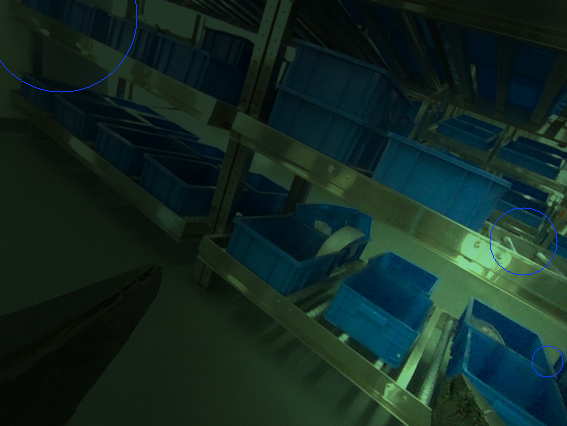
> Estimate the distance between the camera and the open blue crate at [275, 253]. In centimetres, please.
135.0 cm.
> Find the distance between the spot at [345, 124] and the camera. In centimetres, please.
122.9 cm.
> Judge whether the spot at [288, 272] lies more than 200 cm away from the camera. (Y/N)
N.
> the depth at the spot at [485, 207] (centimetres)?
97.2 cm.
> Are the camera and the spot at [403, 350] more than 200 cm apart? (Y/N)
N.
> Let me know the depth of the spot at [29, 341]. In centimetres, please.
6.4 cm.
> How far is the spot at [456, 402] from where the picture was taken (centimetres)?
8.6 cm.
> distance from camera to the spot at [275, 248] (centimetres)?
132.8 cm.
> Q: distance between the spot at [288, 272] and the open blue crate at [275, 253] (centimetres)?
8.8 cm.
